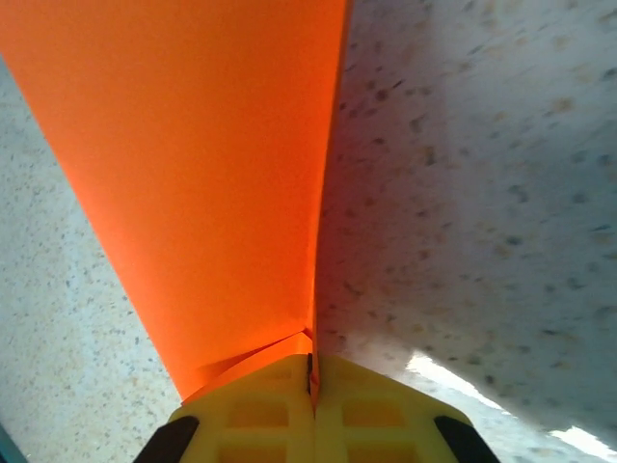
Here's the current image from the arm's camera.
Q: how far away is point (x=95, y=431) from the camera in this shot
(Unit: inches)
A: Around 9.1 inches.
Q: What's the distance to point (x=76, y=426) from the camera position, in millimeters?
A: Around 248 millimeters.
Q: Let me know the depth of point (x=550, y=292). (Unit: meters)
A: Around 0.083 meters.
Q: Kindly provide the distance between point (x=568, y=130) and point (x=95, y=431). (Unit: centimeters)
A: Around 28.0 centimeters.
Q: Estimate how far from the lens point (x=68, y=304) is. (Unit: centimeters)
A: Around 22.7 centimeters.
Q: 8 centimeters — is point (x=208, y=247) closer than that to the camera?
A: No.
